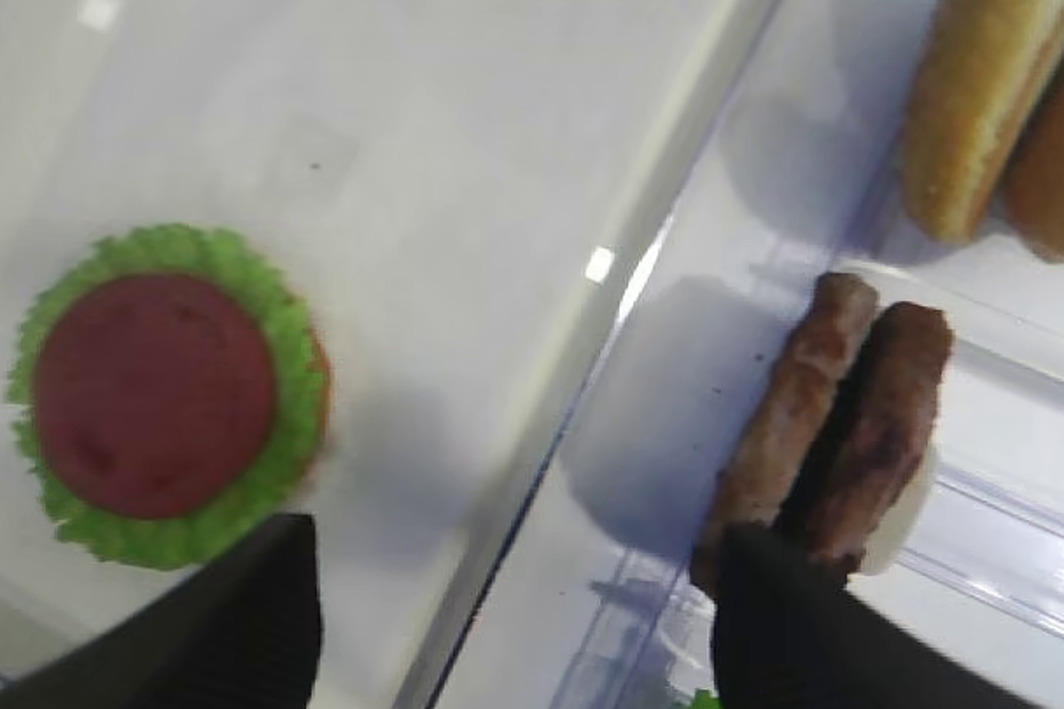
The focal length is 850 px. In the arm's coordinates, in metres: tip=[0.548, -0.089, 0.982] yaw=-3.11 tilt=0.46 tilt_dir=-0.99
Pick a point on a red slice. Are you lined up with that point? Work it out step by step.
Red slice: at (153, 370)
Where the gripper would land: (648, 465)
Gap right in the image ≈ -0.157 m
Gap up in the image ≈ 0.030 m
Image right, in the arm's axes = (cos(yaw), sin(yaw)) = (cos(-3.11), sin(-3.11)) = (-1.000, -0.032)
Image up, in the arm's axes = (-sin(yaw), cos(yaw)) = (0.032, -1.000)
Move = gap right × image right + gap up × image up = -0.157 × (-1.000, -0.032) + 0.030 × (0.032, -1.000) = (0.158, -0.025) m
New position = tip + move = (0.548, -0.089) + (0.158, -0.025) = (0.706, -0.114) m
Length of the move = √(0.158² + (-0.025)²) = 0.160 m
Lined up (within 0.02 m)? 0.160 ≥ 0.02, so no
